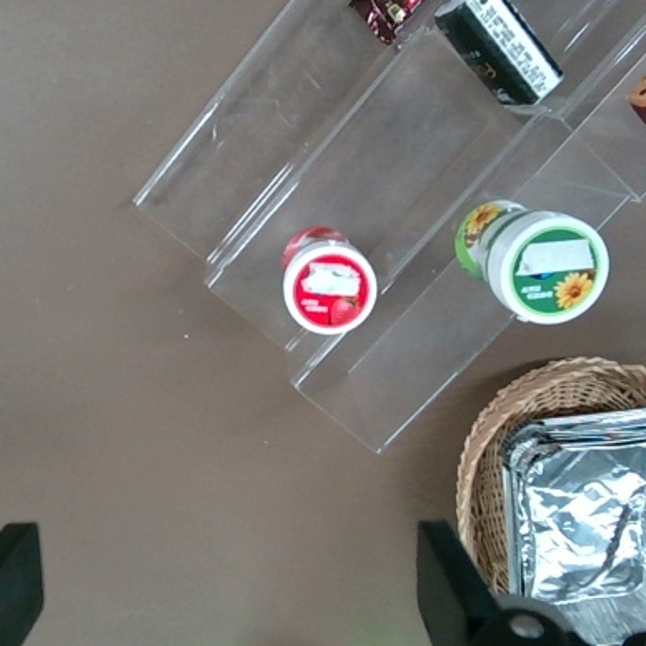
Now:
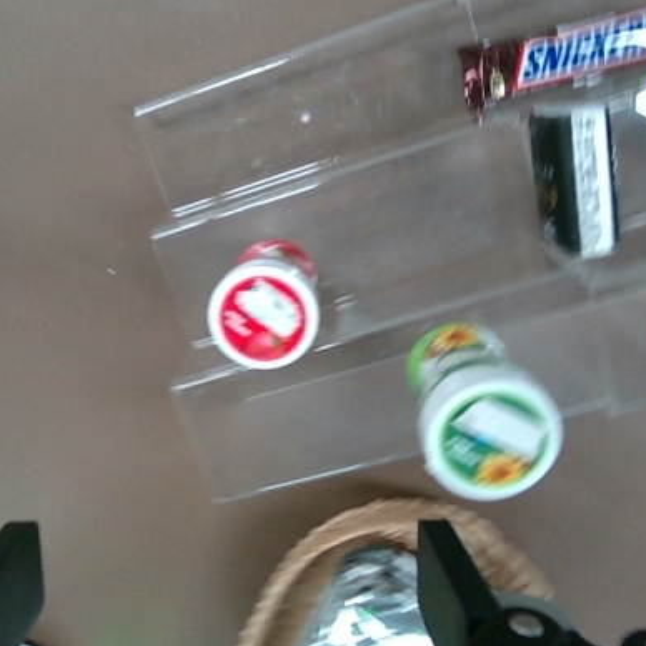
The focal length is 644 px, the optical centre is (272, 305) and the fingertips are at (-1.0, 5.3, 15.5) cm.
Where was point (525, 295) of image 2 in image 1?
[514, 156]
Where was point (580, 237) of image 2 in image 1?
[529, 85]
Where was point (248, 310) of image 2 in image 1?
[316, 291]
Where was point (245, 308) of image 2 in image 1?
[313, 291]
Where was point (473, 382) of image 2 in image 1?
[513, 237]
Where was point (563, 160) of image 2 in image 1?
[480, 37]
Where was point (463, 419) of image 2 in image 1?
[523, 269]
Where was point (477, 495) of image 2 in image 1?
[569, 316]
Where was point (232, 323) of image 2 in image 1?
[311, 308]
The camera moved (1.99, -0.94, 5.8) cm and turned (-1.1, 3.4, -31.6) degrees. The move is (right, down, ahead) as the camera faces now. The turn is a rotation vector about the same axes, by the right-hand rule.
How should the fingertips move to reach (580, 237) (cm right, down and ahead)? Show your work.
In image 1: (529, 85)
Lens distortion: small, but there's too little parallax to triangulate reliably
Depth ≈ 33.7 cm
Right of the camera = (x − centre x) × depth ÷ focal length = (580 − 272) × 33.7 ÷ 644 = 16.1 cm
Down from the camera = (y − centre y) × depth ÷ focal length = (237 − 305) × 33.7 ÷ 644 = -3.6 cm
From the fingertips = (right, down, depth) − fingertips = (16.1, -3.6, 33.7) − (-1.0, 5.3, 15.5) = (17.1, -8.9, 18.2) cm
Would the fingertips close on that exact spot? no
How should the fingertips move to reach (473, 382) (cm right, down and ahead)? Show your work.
In image 1: (513, 237)
Lens distortion: small
Corrected for the turn = (513, 237) rotated by (1.1, -3.4, 31.6) degrees = (475, 350)
Parallax in y = 350 − 382 = -32 px
Pixels from centre = 350 − 305 = 45 px
Depth = (focal length × move down − pixels from centre × move ahead) ÷ parallax = (644 × (-0.94) − 45 × 5.8) ÷ (-32) = (-605.36 − 261) ÷ (-32) = -866.36 ÷ (-32) = 27.1 cm
Right of the camera = (x − centre x) × depth ÷ focal length = (473 − 272) × 27.1 ÷ 644 = 8.5 cm
Down from the camera = (y − centre y) × depth ÷ focal length = (382 − 305) × 27.1 ÷ 644 = 3.2 cm
From the fingertips = (right, down, depth) − fingertips = (8.5, 3.2, 27.1) − (-1.0, 5.3, 15.5) = (9.5, -2.1, 11.6) cm
Would the fingertips close on that exact spot? no
